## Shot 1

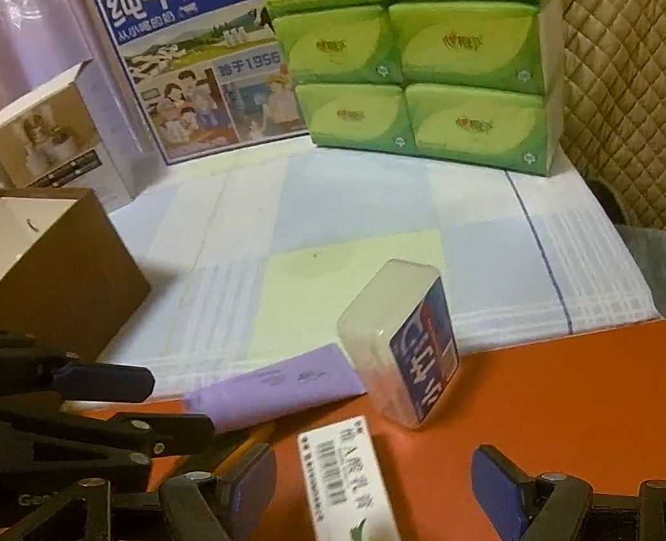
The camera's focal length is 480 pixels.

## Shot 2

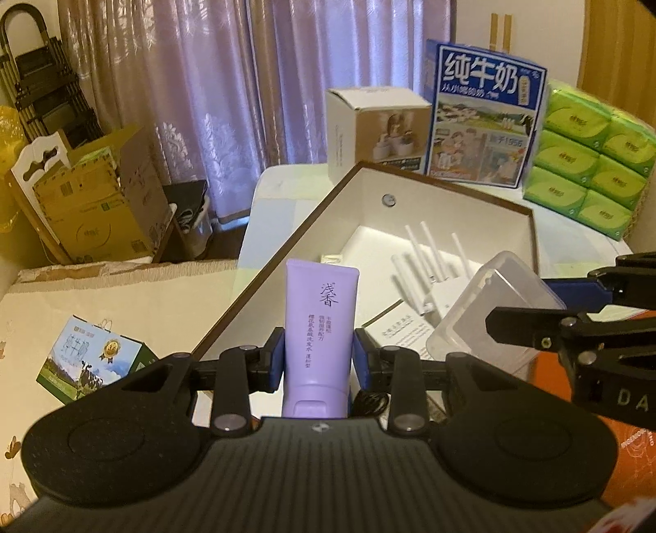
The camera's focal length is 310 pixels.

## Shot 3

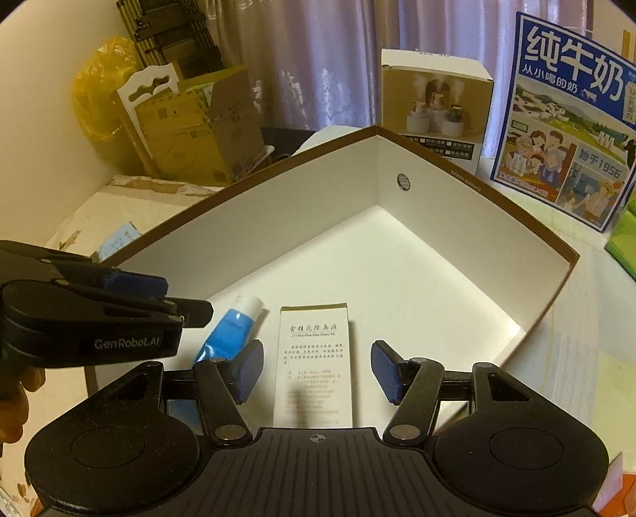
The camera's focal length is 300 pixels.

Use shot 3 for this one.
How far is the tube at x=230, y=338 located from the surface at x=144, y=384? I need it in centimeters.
19.3 centimetres
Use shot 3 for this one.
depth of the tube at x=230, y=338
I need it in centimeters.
26.3 centimetres
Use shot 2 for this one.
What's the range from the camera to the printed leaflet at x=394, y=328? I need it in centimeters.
30.7 centimetres
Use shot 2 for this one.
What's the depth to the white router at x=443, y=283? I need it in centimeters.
32.8 centimetres
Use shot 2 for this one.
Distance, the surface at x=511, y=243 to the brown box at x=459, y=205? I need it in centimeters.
9.2 centimetres
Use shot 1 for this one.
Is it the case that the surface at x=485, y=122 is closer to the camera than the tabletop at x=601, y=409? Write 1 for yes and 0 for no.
0
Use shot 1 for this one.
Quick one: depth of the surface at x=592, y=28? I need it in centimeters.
48.8 centimetres
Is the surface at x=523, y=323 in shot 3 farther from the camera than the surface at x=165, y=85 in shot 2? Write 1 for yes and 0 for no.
0
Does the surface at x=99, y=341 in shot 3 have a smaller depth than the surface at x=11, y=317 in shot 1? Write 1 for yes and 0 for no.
1
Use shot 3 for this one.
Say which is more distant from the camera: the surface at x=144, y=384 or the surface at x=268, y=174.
the surface at x=268, y=174
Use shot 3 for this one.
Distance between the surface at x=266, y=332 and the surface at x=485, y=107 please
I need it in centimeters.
35.0 centimetres
